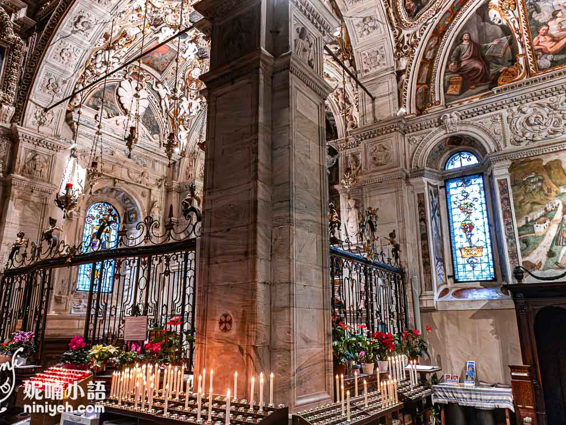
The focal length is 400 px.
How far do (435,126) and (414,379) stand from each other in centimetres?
684

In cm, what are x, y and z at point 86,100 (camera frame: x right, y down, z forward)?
(-654, -374, 1342)

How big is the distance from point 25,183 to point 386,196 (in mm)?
9408

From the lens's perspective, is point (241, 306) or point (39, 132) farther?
point (39, 132)

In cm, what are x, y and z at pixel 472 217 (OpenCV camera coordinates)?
(456, 12, 967)

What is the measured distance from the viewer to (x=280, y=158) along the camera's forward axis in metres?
4.18

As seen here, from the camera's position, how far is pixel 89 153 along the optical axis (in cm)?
1343

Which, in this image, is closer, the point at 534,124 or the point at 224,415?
the point at 224,415

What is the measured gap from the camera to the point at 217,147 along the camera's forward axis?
14.7 feet

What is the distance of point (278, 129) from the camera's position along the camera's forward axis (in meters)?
4.27

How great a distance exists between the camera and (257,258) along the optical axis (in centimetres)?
382

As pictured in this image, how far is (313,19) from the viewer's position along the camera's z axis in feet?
16.3

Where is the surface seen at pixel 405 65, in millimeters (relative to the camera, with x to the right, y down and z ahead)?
(3254, -3893, 10673)

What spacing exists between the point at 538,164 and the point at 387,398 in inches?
283

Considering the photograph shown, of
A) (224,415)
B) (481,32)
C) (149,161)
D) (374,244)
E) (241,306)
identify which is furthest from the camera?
(149,161)

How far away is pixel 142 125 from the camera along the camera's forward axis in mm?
15449

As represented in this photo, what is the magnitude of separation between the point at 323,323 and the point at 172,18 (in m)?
11.9

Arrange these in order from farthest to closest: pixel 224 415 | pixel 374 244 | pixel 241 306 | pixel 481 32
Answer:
pixel 481 32 → pixel 374 244 → pixel 241 306 → pixel 224 415

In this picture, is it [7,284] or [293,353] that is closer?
[293,353]

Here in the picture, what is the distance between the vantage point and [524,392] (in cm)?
727

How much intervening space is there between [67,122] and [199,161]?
5.00 m

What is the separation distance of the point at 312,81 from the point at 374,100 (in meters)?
6.61

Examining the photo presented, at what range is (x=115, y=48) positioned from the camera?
12918mm
